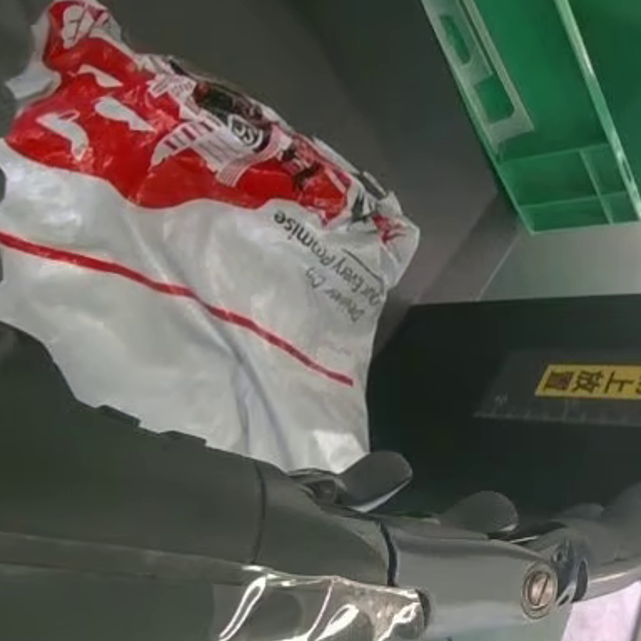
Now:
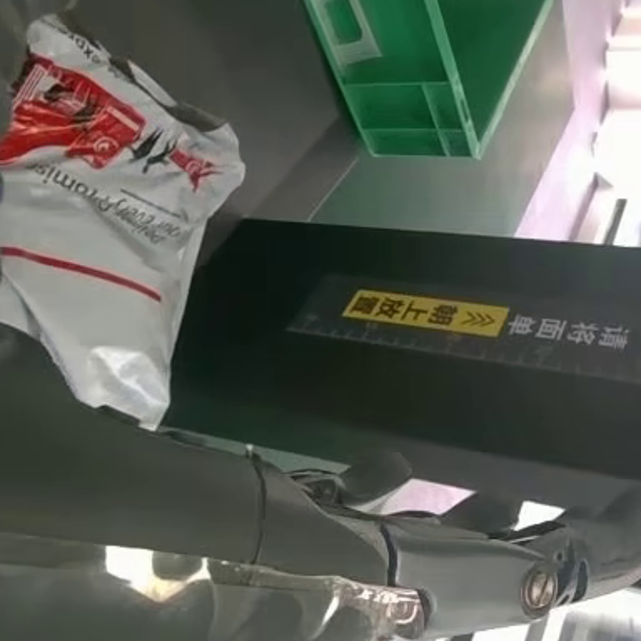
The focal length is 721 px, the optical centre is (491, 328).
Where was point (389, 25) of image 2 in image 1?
[540, 97]
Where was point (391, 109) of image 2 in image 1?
[547, 182]
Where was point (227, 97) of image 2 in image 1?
[391, 183]
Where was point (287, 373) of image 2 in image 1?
[482, 463]
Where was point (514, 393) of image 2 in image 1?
out of view
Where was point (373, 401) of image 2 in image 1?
[586, 489]
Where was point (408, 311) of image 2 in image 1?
[610, 383]
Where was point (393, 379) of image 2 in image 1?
[606, 462]
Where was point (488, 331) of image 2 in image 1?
out of view
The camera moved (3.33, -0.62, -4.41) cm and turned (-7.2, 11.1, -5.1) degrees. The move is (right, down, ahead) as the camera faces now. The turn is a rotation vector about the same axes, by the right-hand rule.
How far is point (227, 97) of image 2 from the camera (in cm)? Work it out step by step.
Same point in image 1: (391, 183)
Lens distortion: small
Without the rotation = (391, 183) rotated by (7.2, -11.1, 5.1) degrees = (255, 61)
Shift in y = 61 - 97 = -36 px
Pixels from centre = 61 - 328 = -267 px
Depth = (focal length * move down - pixels from centre * move ahead) / shift = (721 * (-0.62) - (-267) * (-4.41)) / (-36) = (-447.02 - 1177.47) / (-36) = -1624.49 / (-36) = 45.1 cm
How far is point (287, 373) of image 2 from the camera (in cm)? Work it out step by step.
Same point in image 1: (482, 463)
Lens distortion: small
Without the rotation = (482, 463) rotated by (7.2, -11.1, 5.1) degrees = (333, 365)
Shift in x = 333 - 287 = 46 px
Pixels from centre = 333 - 491 = -158 px
Depth = (focal length * move right - pixels from centre * move ahead) / shift = (721 * 3.33 - (-158) * (-4.41)) / 46 = (2400.93 - 696.78) / 46 = 1704.15 / 46 = 37.0 cm
